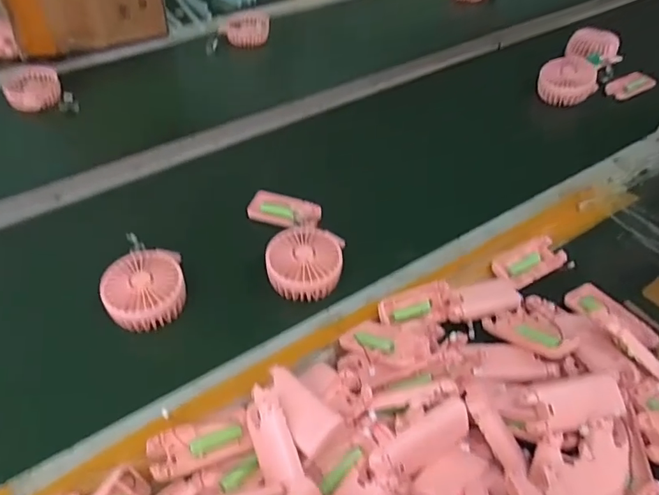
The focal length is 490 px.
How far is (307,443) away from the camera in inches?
16.02

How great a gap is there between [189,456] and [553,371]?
361 mm

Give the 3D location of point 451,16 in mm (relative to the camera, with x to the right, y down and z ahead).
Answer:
(309, -589, 1281)

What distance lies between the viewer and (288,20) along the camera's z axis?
1.372 metres

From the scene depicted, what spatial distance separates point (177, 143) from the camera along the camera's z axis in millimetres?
759

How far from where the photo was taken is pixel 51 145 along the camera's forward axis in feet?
2.682

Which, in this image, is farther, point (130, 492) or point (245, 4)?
point (245, 4)

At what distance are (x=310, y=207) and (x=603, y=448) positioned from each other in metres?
0.413

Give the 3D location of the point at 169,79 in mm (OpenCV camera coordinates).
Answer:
(-321, -333, 961)

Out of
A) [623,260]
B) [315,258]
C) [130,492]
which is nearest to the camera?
[130,492]

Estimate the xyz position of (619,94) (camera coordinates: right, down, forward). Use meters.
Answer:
(0.499, -0.263, 0.879)

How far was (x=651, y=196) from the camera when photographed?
70.0 cm

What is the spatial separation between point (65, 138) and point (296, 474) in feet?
2.324

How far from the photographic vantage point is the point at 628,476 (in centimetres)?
41.9

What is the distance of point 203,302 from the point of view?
2.113ft

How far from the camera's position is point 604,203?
0.689 m

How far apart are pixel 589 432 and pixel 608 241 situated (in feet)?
1.029

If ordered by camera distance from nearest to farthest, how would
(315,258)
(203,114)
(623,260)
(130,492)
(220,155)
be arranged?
(130,492)
(315,258)
(623,260)
(220,155)
(203,114)

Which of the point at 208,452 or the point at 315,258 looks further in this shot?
the point at 315,258

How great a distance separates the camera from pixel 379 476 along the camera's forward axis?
0.378m

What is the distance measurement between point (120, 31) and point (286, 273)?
2.251 ft

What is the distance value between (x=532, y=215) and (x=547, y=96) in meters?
0.336

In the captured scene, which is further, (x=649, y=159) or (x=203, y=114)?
(x=203, y=114)
